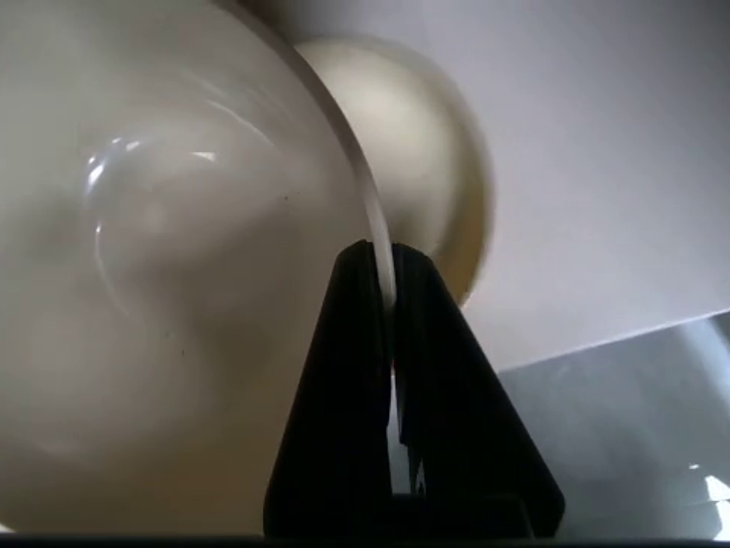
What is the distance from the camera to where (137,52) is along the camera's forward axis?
0.454 feet

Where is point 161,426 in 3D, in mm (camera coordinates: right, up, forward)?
(-65, -49, 158)

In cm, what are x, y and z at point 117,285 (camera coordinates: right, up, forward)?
(-8.7, -0.4, 17.3)

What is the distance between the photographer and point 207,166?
0.17 m

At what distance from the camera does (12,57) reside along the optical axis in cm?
13.3

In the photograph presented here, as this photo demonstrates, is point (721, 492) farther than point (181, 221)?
Yes

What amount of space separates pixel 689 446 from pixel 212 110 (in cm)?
56.7

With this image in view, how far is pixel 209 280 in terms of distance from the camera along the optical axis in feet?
0.56

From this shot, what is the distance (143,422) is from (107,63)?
110mm

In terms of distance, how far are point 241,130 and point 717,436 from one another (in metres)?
0.56

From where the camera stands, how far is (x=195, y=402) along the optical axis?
0.17 meters

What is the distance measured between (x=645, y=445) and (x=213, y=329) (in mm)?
516

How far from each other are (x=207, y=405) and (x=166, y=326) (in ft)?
0.10

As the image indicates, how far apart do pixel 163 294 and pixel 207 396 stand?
0.04 m

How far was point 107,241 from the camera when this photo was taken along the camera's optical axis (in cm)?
17.2

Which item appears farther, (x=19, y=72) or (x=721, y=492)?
(x=721, y=492)

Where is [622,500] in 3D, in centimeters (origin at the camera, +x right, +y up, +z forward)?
(26.9, -23.7, 53.2)

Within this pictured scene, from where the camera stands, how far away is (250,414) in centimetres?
16.0

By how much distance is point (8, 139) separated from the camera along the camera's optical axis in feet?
0.48

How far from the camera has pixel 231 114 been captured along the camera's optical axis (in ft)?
0.50
